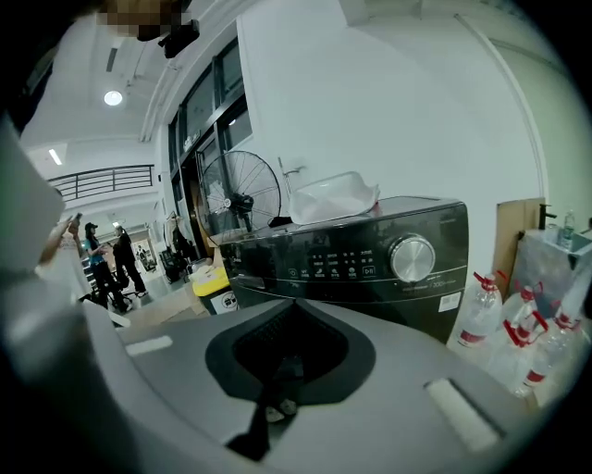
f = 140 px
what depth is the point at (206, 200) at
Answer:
Close to 218.1 cm.
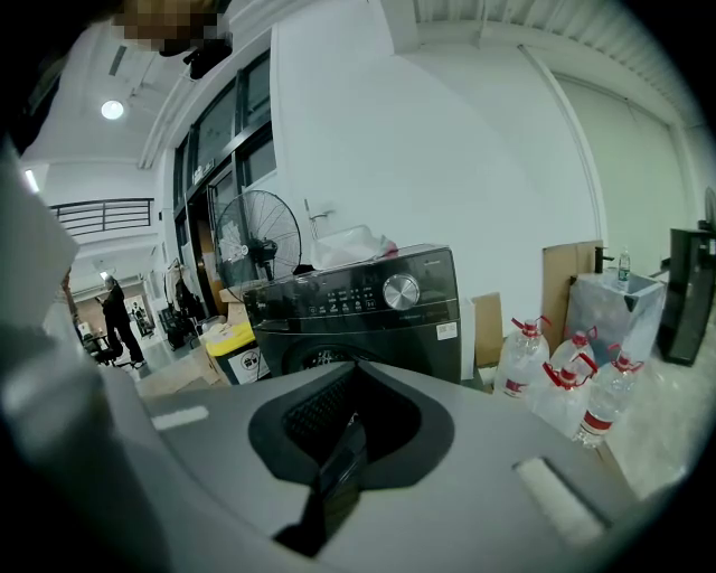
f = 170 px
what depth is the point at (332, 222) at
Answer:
Close to 110.9 cm.
